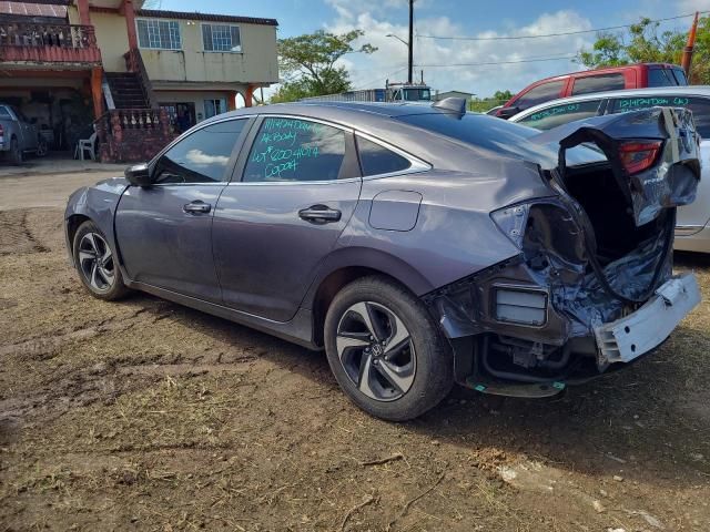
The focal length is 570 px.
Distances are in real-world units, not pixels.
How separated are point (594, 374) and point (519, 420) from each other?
541 mm

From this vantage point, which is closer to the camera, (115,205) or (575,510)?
(575,510)

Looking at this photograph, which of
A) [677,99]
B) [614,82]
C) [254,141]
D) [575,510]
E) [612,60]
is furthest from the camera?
[612,60]

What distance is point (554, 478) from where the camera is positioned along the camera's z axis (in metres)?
2.51

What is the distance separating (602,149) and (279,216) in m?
1.67

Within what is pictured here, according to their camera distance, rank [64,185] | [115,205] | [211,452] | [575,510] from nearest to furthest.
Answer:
[575,510]
[211,452]
[115,205]
[64,185]

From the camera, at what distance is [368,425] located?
2945 millimetres

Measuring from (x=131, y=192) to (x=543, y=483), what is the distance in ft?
11.2

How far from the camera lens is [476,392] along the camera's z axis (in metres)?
3.26

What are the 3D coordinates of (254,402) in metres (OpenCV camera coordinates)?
(-0.56, 0.76, 3.18)

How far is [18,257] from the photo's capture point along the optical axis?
641 cm

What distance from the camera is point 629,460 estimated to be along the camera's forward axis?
8.59ft

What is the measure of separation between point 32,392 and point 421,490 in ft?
7.61

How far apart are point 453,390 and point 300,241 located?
1227 millimetres

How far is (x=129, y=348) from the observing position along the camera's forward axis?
391 cm

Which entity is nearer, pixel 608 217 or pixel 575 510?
pixel 575 510

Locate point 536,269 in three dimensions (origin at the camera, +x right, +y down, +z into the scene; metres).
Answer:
(0.76, 0.02, 2.41)

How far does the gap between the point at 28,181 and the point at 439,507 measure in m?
14.2

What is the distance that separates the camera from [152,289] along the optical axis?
14.0 ft

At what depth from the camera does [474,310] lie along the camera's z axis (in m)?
2.52

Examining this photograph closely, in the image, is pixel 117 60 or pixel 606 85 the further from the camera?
pixel 117 60

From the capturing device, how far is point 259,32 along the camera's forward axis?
27.0 metres

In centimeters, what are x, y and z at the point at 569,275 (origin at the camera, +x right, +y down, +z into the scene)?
(93, 4, 248)
